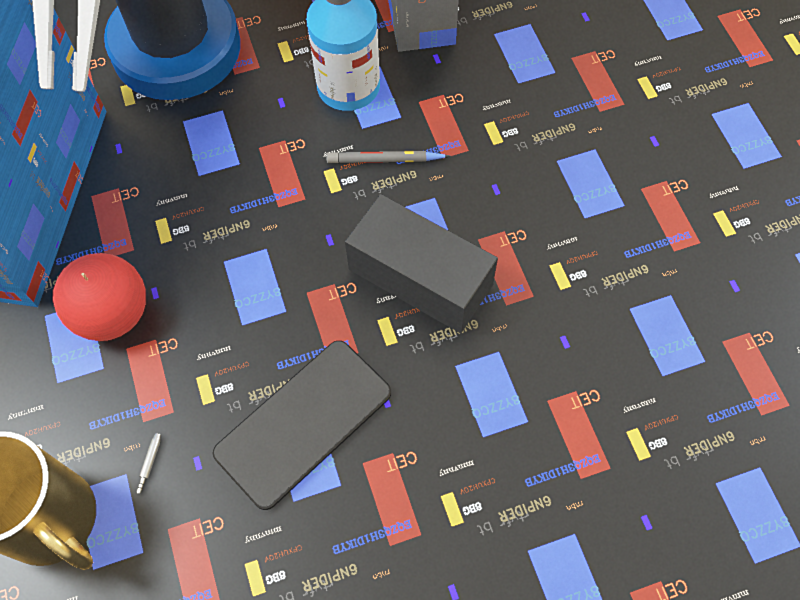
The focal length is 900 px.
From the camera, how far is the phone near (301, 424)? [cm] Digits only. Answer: 78.2
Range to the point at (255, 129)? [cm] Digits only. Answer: 92.3
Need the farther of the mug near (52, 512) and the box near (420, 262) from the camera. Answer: box
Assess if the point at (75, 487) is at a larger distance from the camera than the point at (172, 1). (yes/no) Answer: no
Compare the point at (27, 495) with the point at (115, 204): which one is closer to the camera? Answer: point at (27, 495)
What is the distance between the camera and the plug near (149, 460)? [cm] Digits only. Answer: 77.1
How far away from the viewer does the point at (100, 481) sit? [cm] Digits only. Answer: 77.2
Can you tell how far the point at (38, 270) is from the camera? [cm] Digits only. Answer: 83.2
